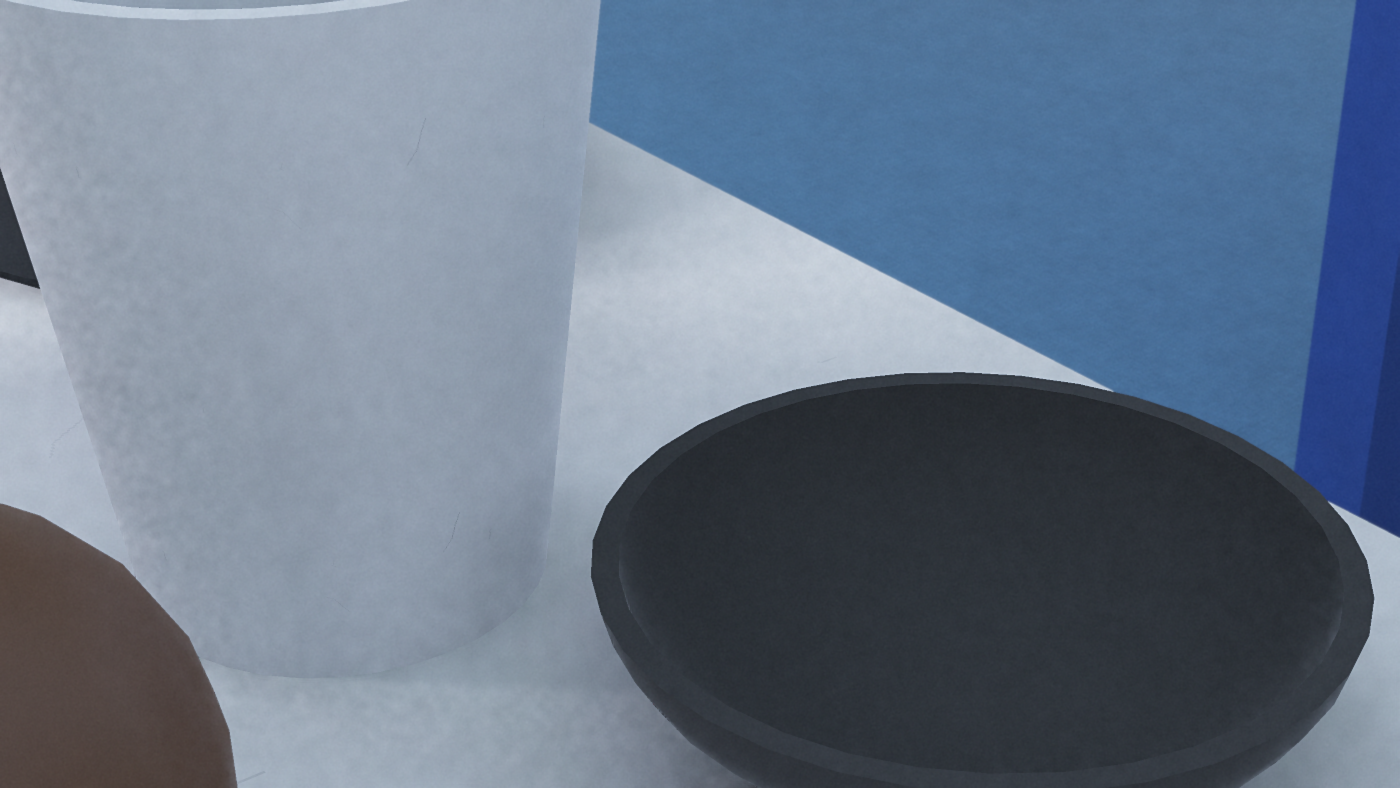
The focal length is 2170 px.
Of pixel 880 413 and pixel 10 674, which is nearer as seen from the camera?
pixel 10 674

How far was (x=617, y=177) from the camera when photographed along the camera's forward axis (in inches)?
15.12

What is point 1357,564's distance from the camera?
23.2 cm

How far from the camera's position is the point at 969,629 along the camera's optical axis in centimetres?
25.2

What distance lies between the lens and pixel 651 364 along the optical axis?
32.1cm

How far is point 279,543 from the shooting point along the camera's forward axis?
24.0cm

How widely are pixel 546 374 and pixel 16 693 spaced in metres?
0.094

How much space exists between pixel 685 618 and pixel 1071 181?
196.7 cm

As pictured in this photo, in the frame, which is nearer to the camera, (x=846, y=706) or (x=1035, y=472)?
(x=846, y=706)

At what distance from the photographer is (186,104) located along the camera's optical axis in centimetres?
20.9

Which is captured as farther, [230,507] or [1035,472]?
[1035,472]

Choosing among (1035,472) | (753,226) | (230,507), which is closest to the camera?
(230,507)

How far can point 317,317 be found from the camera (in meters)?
0.224

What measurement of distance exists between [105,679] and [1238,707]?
12.1cm

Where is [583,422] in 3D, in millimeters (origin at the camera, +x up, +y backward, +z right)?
(-4, -305, -16)

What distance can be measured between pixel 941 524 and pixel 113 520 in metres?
0.108

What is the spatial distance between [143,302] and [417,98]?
3.7 cm

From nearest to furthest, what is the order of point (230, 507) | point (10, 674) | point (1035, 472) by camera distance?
point (10, 674) < point (230, 507) < point (1035, 472)

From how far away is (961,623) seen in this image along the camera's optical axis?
253 mm

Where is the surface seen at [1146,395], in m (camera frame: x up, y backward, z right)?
(-0.001, -1.767, 0.363)

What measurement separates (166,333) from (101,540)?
63mm

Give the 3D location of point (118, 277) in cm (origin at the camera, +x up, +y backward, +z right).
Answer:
(1.2, -22.4, -6.0)

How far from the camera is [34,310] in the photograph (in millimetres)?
340
